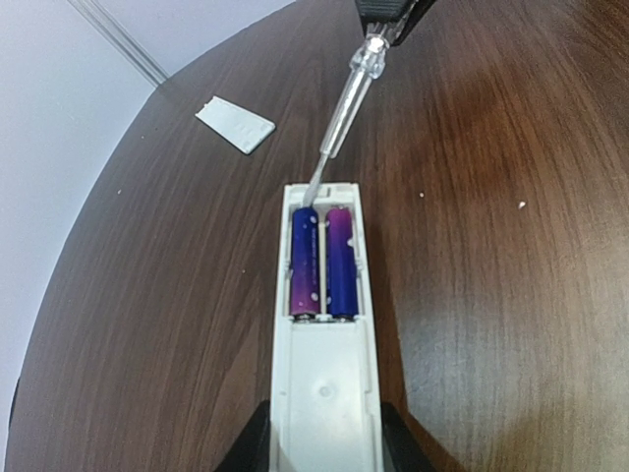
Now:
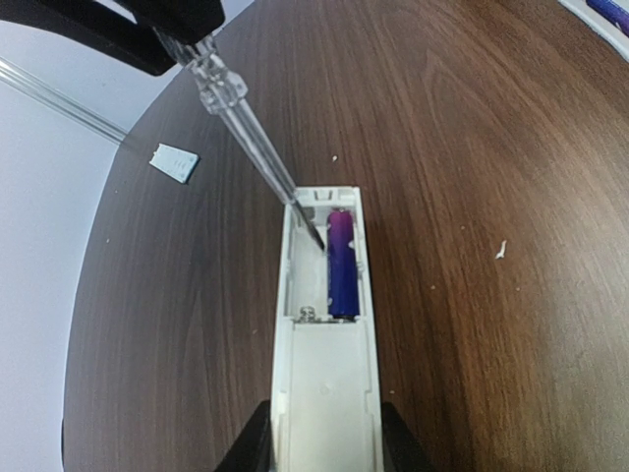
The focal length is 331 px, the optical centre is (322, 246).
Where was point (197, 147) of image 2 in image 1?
[273, 114]
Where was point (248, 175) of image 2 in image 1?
[365, 176]
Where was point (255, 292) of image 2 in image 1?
hidden
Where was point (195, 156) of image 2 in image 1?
[269, 124]
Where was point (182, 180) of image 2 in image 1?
[244, 149]
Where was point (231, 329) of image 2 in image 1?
hidden
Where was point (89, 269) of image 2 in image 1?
[89, 218]
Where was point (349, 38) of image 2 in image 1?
[518, 51]
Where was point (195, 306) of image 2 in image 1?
[246, 339]
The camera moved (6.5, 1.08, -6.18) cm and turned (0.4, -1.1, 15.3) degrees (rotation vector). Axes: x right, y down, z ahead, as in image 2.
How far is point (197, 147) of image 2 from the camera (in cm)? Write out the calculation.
In image 1: (273, 114)
Lens distortion: too large to triangulate
Depth by eye ≈ 29.9 cm
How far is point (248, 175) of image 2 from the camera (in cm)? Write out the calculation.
In image 1: (365, 176)
Lens distortion: small
With the camera's turn undone = (365, 176) rotated by (-0.4, 1.1, -15.3) degrees = (352, 169)
Disparity in x = 352 − 248 = 104 px
Pixels from centre = 352 − 322 = 30 px
Depth = (focal length × move right − pixels from centre × move ahead) ÷ disparity = (331 × 6.5 − 30 × (-6.18)) ÷ 104 = (2151.5 − (-185.4)) ÷ 104 = 2336.9 ÷ 104 = 22.5 cm
